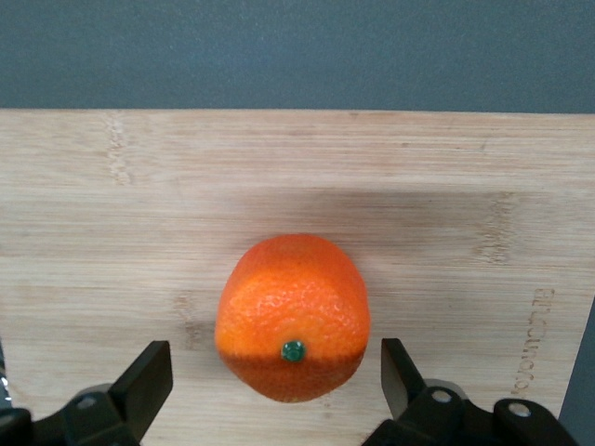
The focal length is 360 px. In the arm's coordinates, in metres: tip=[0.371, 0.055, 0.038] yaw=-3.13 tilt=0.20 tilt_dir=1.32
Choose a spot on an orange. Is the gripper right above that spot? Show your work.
Orange: pixel (292, 329)
Going straight down, the gripper lands at: (277, 363)
Gap right in the image ≈ 0.009 m
Gap up in the image ≈ 0.032 m
Image right, in the arm's axes = (cos(yaw), sin(yaw)) = (cos(-3.13), sin(-3.13)) = (-1.000, -0.012)
Image up, in the arm's axes = (-sin(yaw), cos(yaw)) = (0.012, -1.000)
Move = gap right × image right + gap up × image up = 0.009 × (-1.000, -0.012) + 0.032 × (0.012, -1.000) = (-0.009, -0.032) m
Target = tip + move = (0.371, 0.055) + (-0.009, -0.032) = (0.362, 0.023) m
Distance to move = √((-0.009)² + (-0.032)²) = 0.033 m
Lined up (within 0.02 m)? 0.033 ≥ 0.02, so no
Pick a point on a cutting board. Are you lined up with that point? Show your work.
Cutting board: pixel (461, 213)
Going straight down, the gripper lands at: (277, 363)
Gap right in the image ≈ 0.088 m
Gap up in the image ≈ 0.062 m
Image right, in the arm's axes = (cos(yaw), sin(yaw)) = (cos(-3.13), sin(-3.13)) = (-1.000, -0.012)
Image up, in the arm's axes = (-sin(yaw), cos(yaw)) = (0.012, -1.000)
Move = gap right × image right + gap up × image up = 0.088 × (-1.000, -0.012) + 0.062 × (0.012, -1.000) = (-0.087, -0.063) m
Target = tip + move = (0.371, 0.055) + (-0.087, -0.063) = (0.284, -0.008) m
Distance to move = √((-0.087)² + (-0.063)²) = 0.107 m
Lined up (within 0.02 m)? 0.107 ≥ 0.02, so no
